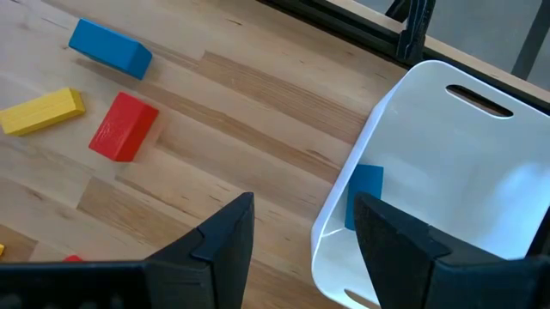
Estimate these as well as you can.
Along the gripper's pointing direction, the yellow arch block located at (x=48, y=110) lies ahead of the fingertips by 0.17m.
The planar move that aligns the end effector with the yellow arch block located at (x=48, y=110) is 0.24m to the left and 0.00m up.
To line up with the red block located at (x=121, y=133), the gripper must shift left.
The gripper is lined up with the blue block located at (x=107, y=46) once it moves 0.17m to the left and 0.06m up.
